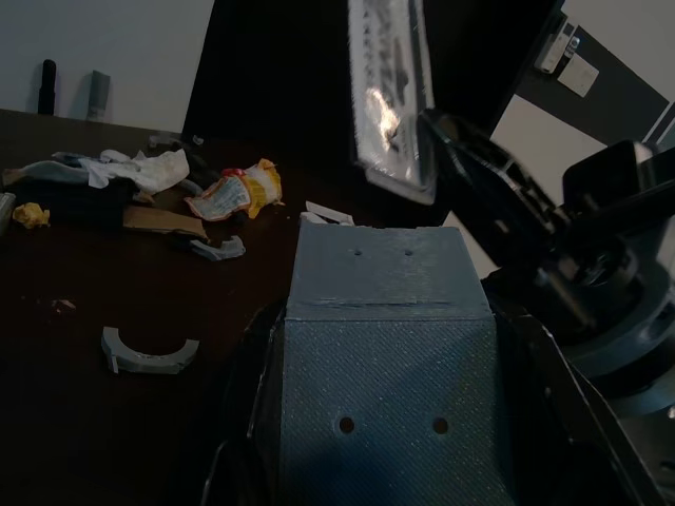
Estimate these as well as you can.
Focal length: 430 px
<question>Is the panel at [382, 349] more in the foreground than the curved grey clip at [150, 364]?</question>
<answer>Yes</answer>
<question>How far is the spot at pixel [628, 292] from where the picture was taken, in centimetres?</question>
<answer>15.3 cm</answer>
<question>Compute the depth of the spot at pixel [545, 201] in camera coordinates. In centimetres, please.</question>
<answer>16.1 cm</answer>
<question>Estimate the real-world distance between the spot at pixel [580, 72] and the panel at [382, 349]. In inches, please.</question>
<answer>49.9 in</answer>
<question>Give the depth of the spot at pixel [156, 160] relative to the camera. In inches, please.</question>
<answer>21.5 in</answer>
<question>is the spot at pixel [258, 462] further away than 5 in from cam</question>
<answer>No</answer>
